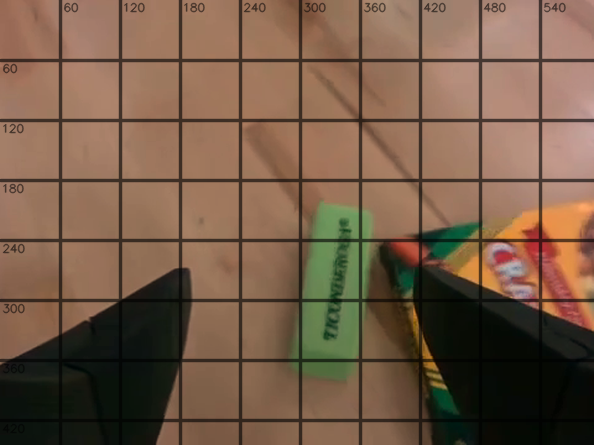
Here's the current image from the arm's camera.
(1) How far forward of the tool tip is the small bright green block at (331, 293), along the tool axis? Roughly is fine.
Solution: Around 2 centimetres forward.
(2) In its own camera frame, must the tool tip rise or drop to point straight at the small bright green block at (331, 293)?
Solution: Go down.
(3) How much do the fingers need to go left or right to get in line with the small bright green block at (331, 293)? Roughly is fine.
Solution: 1 centimetre right.
